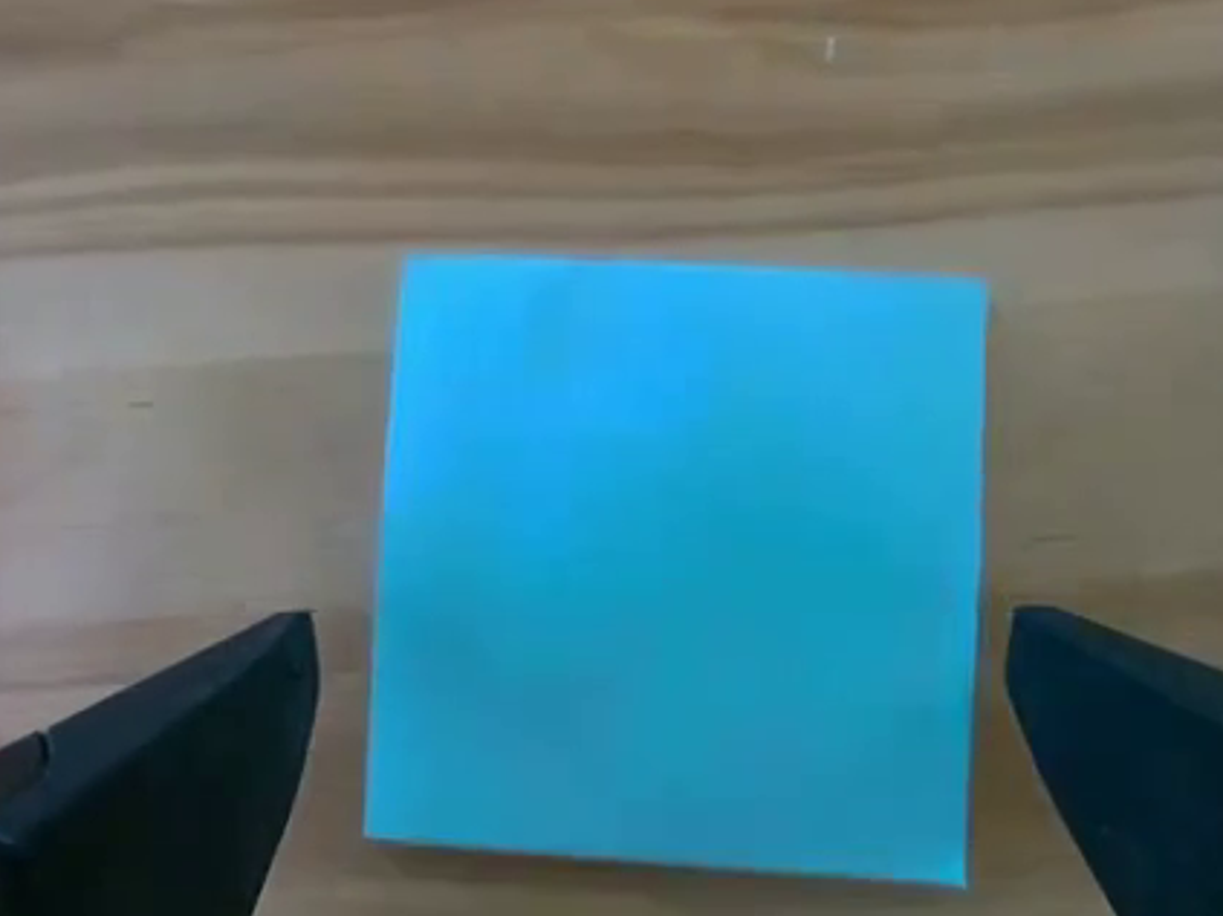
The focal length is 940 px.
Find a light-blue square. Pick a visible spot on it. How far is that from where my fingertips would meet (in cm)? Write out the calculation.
Where the fingertips would meet: pixel (672, 650), depth ~ 10.9 cm
Light-blue square: pixel (680, 556), depth ~ 11.9 cm
Forward = object depth - fingertip depth = 11.9 - 10.9 = 1.0 cm
Right of the fingertips ~ 0.2 cm
Down from the fingertips ~ -1.0 cm
Total distance = sqrt(forward**2 + right**2 + down**2) = sqrt(1.0**2 + 0.2**2 + (-1.0)**2) = 1.4 cm
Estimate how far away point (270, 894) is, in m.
0.129
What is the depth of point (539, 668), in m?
0.119
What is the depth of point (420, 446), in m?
0.121
